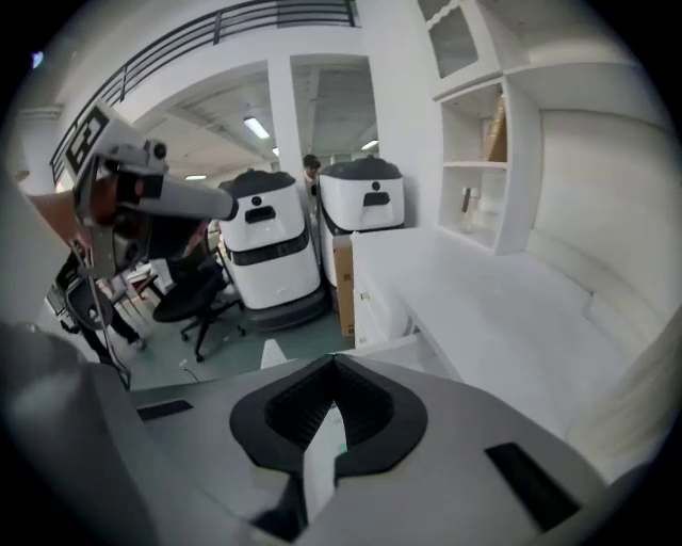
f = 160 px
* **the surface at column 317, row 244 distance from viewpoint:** 124.7 cm.
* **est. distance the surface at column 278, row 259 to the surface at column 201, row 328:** 89.6 cm.
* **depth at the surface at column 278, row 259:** 92.6 cm.
